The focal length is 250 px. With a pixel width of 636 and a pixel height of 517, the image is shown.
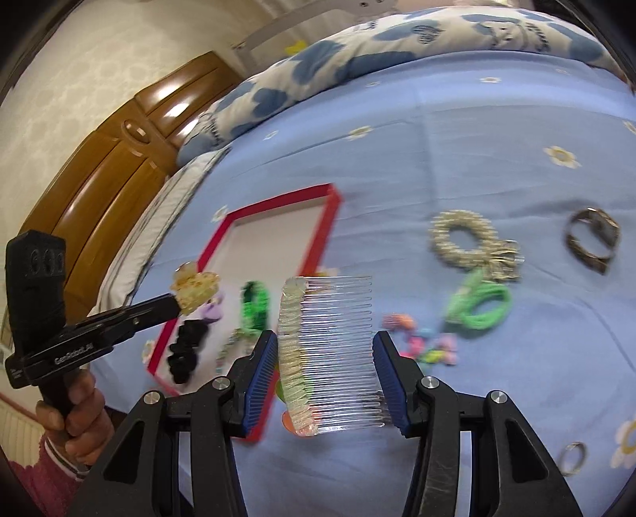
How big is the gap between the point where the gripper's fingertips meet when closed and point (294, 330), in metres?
0.018

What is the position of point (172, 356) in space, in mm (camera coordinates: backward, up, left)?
(-253, -105, 190)

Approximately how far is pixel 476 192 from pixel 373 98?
409 mm

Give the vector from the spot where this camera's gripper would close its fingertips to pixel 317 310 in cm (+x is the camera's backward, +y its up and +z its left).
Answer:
(-0.6, 1.5, 0.5)

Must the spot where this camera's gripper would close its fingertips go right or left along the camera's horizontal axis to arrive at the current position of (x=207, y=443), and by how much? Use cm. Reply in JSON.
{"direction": "left", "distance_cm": 3.2}

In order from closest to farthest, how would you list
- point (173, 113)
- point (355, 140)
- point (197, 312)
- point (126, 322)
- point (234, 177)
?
point (126, 322) < point (197, 312) < point (355, 140) < point (234, 177) < point (173, 113)

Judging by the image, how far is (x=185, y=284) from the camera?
0.567 feet

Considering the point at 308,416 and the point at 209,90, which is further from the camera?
the point at 209,90

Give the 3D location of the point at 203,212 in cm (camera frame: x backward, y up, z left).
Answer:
(-53.4, 14.8, 29.2)

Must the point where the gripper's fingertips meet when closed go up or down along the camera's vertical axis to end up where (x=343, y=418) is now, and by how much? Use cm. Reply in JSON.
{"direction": "down", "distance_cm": 3.6}

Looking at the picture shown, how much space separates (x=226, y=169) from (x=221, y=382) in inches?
27.78

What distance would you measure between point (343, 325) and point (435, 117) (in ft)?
1.197

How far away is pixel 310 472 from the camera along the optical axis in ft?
0.434

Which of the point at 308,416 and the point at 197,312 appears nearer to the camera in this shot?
the point at 308,416

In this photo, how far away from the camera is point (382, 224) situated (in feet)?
0.791

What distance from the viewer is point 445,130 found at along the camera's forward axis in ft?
0.892

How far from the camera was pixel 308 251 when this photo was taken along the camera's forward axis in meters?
0.232

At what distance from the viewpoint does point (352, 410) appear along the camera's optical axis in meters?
0.109

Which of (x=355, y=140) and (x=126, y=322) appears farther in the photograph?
(x=355, y=140)

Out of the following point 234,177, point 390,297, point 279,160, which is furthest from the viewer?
point 234,177

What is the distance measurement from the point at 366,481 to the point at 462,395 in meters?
0.104

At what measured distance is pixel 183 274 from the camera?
0.173m

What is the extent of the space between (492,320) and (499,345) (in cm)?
1.9

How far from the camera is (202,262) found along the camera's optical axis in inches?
13.72

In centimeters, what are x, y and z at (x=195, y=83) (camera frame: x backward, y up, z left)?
(-99.0, 114.0, 77.0)

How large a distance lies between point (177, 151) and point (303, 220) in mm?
1108

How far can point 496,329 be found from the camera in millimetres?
135
